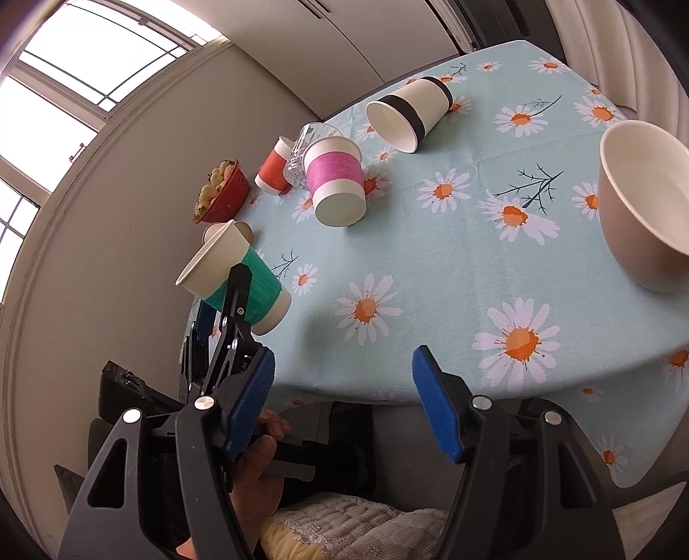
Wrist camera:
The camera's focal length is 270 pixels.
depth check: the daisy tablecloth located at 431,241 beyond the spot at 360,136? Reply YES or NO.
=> NO
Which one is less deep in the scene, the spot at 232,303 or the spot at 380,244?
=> the spot at 232,303
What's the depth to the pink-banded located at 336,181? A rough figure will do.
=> 25 cm
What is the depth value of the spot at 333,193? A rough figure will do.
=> 25 cm
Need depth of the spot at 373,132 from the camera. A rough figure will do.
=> 35 cm
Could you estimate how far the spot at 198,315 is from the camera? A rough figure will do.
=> 23 cm
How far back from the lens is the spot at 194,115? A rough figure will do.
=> 84 cm
